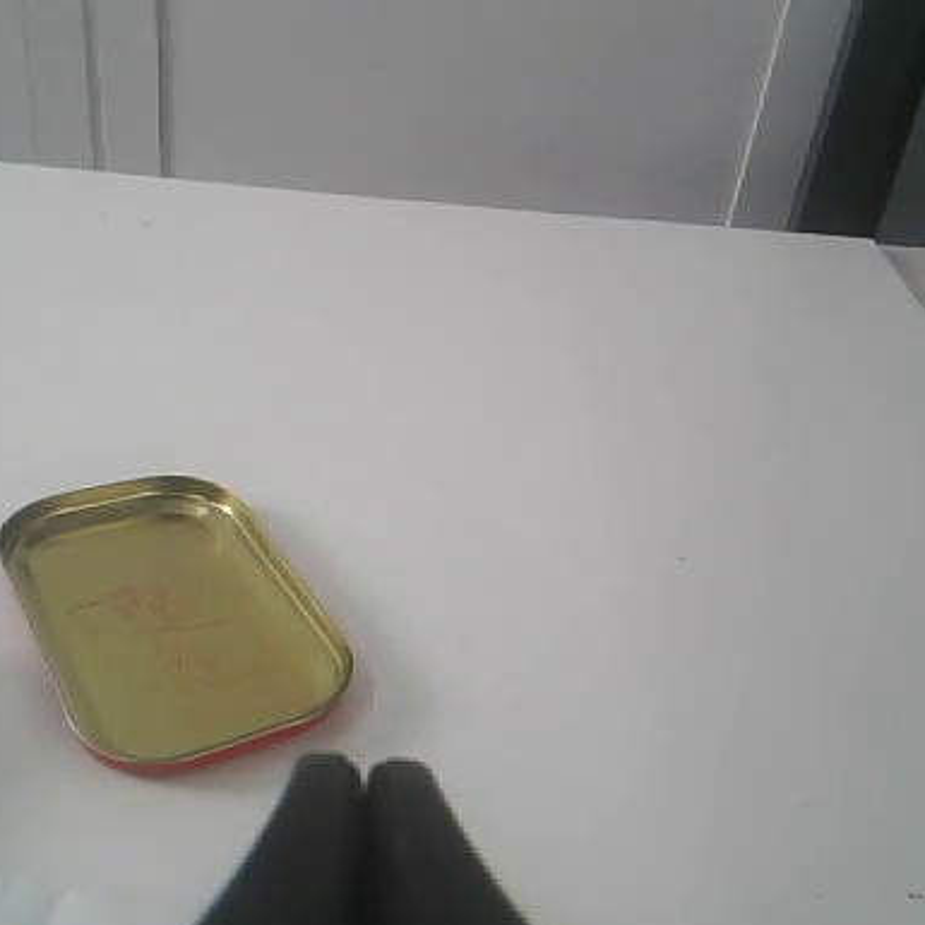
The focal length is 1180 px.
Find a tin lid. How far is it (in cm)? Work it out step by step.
Position in the image: (188, 647)
Opposite edges: (48, 664), (286, 566)
Span in pixels = sqrt((286 - 48)**2 + (664 - 566)**2) = 257 px
Actual span ~ 8.9 cm
Depth = focal length * actual span / span in pixels = 1180 * 8.9 / 257 = 40.9 cm
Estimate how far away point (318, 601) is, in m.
0.404
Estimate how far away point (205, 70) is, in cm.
78.0
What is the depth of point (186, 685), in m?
0.373
